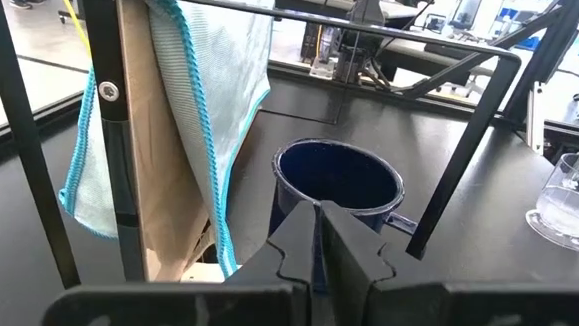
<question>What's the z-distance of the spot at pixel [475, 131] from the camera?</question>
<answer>Somewhere near 123 millimeters.</answer>
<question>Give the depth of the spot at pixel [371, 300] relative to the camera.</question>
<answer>Roughly 60 millimeters.</answer>
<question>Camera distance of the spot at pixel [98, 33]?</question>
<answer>That's 110 millimeters.</answer>
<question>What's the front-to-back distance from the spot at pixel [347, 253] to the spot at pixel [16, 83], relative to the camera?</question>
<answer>I'd say 52 millimeters.</answer>
